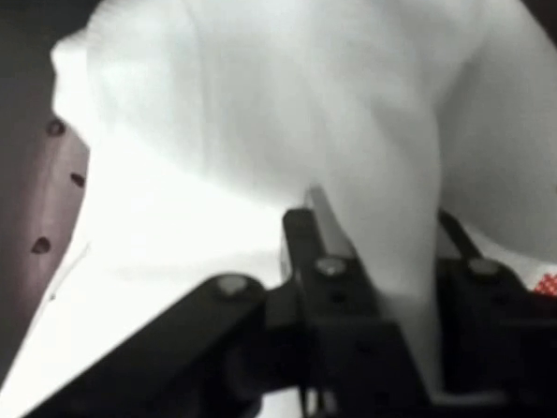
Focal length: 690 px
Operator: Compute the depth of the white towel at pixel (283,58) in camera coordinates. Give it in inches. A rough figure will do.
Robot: I'd say 6 in.
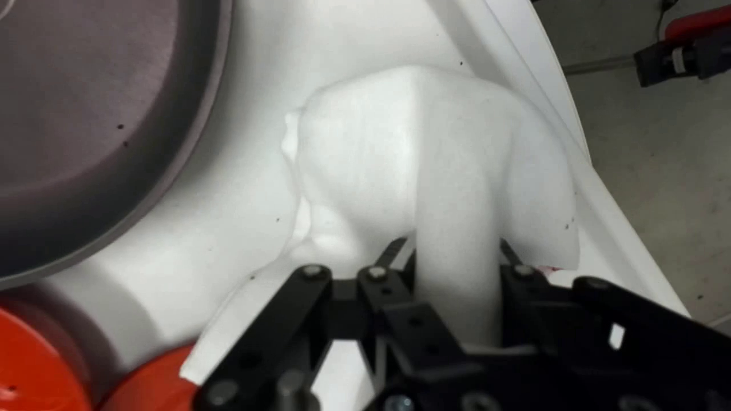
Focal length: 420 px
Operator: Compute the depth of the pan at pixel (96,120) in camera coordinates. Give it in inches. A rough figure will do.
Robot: I'd say 10 in.
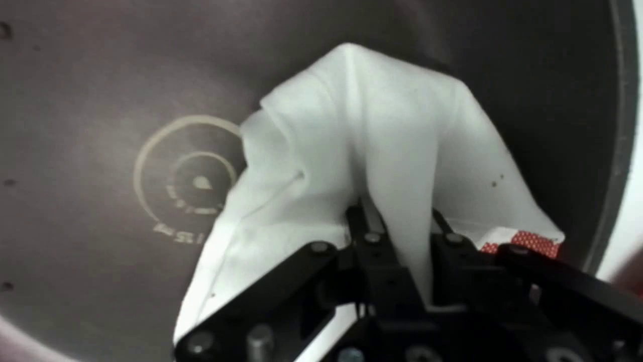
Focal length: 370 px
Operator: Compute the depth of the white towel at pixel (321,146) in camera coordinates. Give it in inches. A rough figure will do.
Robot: I'd say 6 in.
